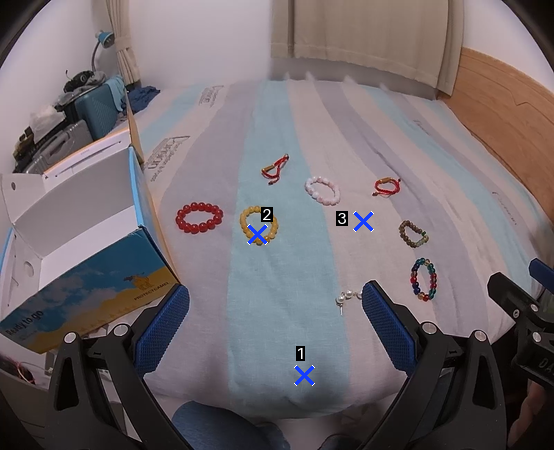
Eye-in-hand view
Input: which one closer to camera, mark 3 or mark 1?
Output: mark 1
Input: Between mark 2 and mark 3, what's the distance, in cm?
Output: 17.5 centimetres
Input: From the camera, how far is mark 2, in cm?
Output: 31.9 centimetres
